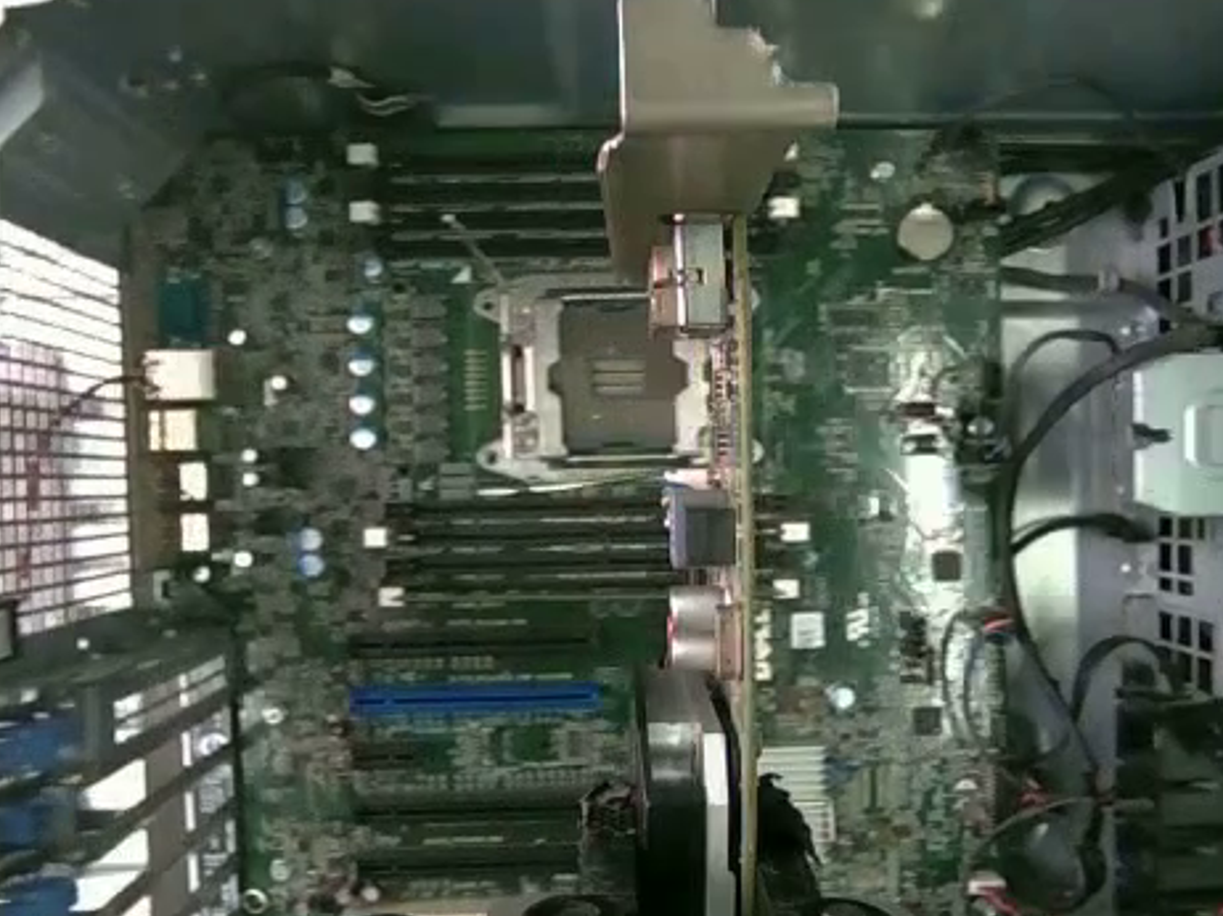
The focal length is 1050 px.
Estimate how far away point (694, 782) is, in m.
0.133
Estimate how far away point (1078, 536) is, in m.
0.404
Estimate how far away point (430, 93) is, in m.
0.352
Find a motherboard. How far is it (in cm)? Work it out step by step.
Pixel: (467, 509)
Edge pixels: (172, 549), (978, 508)
Span in pixels = sqrt((978 - 172)**2 + (549 - 508)**2) = 807 px
Real span ~ 29.3 cm
Distance = focal length * real span / span in pixels = 1050 * 29.3 / 807 = 38.1 cm
